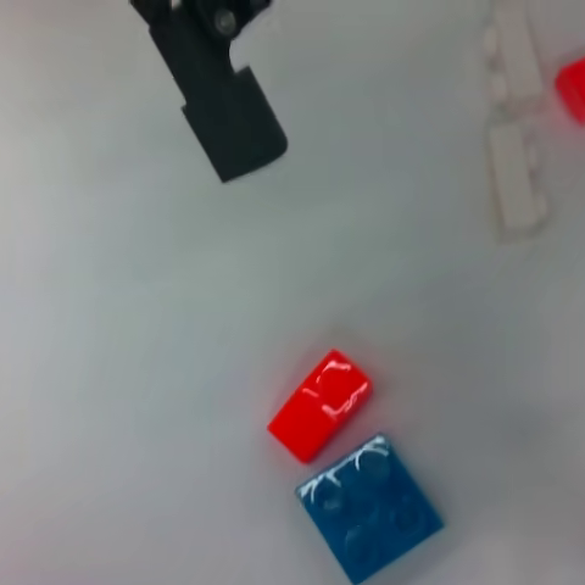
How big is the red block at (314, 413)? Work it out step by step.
Physical size ≈ 3.1 cm
Opposite edges: (285, 447), (355, 366)
Size in pixels = √((355 - 285)² + (447 - 366)²) = 107 px
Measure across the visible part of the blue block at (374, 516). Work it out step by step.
Physical size ≈ 3.0 cm
Opposite edges: (338, 462), (400, 555)
Size in pixels = √((400 - 338)² + (555 - 462)²) = 112 px
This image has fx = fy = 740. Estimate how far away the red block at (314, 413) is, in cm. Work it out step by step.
Distance from the camera = focal length · physical size / size in pixels = 740 · 3.1 / 107 = 21.4 cm
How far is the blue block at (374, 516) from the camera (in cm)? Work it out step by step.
Distance from the camera = focal length · physical size / size in pixels = 740 · 3.0 / 112 = 19.8 cm
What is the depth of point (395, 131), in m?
0.24
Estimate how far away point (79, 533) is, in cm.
22.8
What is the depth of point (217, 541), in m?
0.22
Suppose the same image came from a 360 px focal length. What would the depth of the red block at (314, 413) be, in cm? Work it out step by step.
Distance from the camera = focal length · physical size / size in pixels = 360 · 3.1 / 107 = 10.4 cm
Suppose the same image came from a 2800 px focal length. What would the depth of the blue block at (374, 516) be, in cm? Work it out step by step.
Distance from the camera = focal length · physical size / size in pixels = 2800 · 3.0 / 112 = 75.0 cm
